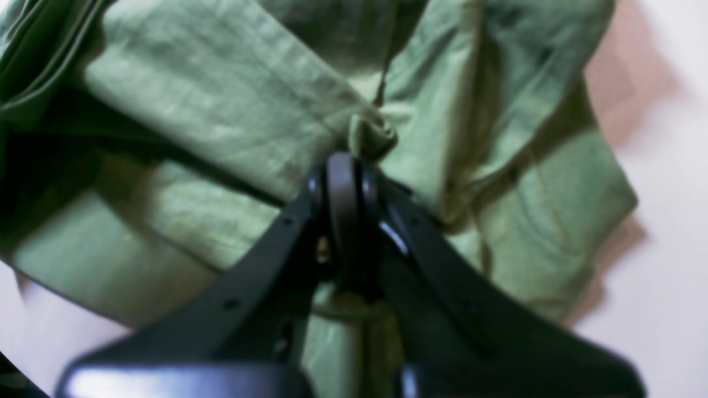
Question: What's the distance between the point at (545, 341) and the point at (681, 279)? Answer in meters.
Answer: 0.075 meters.

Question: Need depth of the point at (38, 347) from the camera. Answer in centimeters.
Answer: 14.8 centimeters.

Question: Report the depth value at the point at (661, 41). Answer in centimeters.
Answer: 10.2 centimeters.

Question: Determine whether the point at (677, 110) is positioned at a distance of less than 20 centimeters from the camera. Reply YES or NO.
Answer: YES.

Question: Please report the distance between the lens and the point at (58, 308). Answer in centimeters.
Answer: 14.9 centimeters.

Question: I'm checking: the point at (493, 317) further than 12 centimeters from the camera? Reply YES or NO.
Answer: NO.

